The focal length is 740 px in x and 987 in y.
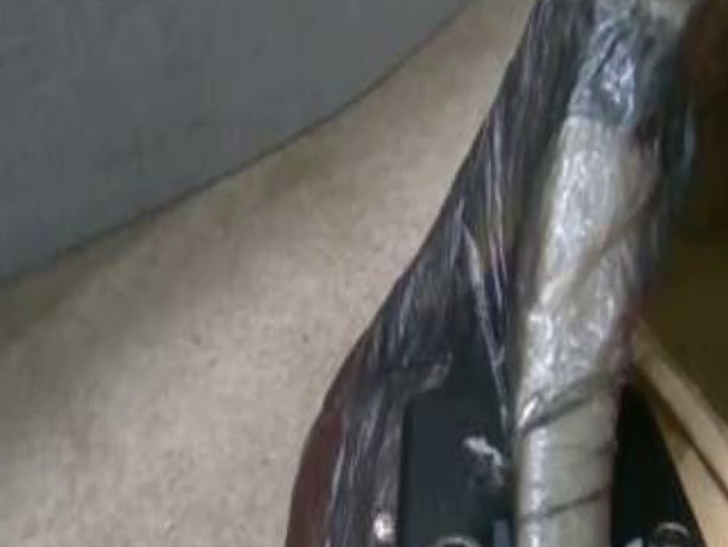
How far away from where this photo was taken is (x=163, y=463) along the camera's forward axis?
0.446 metres

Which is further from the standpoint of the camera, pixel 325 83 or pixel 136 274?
pixel 325 83

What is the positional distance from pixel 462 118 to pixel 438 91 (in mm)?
34

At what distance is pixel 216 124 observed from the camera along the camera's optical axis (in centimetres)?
56.3

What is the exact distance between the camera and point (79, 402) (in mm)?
471

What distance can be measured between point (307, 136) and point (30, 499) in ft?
0.960

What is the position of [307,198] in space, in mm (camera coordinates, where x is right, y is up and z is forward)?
(-41, 41, 573)

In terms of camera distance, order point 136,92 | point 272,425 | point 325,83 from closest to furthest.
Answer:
point 272,425 → point 136,92 → point 325,83

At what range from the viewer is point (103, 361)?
488mm

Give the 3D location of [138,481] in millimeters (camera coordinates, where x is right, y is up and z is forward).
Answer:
(-132, -92, 438)

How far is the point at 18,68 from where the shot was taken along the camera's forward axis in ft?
1.521

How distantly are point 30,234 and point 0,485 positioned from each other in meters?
0.139

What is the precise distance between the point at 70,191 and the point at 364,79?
0.246 meters

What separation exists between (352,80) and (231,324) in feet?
0.683

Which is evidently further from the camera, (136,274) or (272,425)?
(136,274)

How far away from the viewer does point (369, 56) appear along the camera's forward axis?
637mm

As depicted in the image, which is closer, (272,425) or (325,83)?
(272,425)

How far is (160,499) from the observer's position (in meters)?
0.431

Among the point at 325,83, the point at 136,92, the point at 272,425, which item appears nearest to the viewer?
the point at 272,425

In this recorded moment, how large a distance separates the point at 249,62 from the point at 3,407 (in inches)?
9.51

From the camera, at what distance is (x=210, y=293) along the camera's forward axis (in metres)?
0.522

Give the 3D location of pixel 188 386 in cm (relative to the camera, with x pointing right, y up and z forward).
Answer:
(-11.1, -5.4, 47.7)

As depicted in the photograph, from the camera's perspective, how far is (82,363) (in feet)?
1.602
